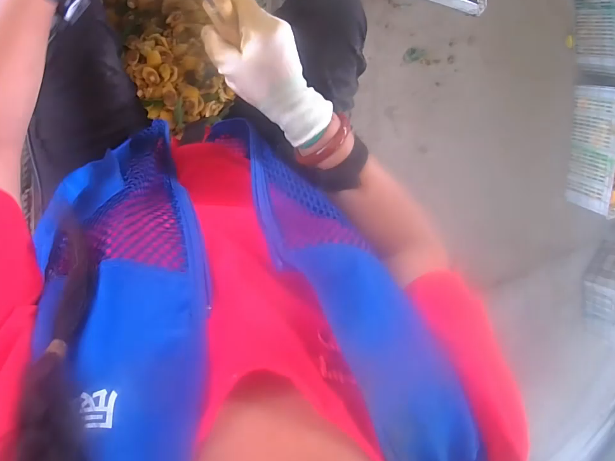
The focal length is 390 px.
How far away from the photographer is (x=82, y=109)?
387 millimetres

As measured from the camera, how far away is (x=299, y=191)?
350mm

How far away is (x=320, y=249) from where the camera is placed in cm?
28.9

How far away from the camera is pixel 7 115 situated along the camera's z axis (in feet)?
0.741

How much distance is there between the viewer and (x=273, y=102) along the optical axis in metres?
0.341

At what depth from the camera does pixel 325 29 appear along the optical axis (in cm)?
44.6

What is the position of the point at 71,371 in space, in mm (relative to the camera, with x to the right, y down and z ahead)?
(-109, 73, 156)

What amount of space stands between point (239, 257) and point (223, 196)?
89mm

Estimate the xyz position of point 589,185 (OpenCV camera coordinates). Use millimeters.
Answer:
(1296, -143, 1406)

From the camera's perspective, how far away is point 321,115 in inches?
14.05

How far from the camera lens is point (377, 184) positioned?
39.1cm

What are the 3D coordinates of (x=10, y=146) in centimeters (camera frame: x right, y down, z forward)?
(-23.2, -6.2, 23.6)

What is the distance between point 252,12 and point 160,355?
287 millimetres

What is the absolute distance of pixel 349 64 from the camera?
0.471m

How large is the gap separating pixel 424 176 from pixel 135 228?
107.1cm
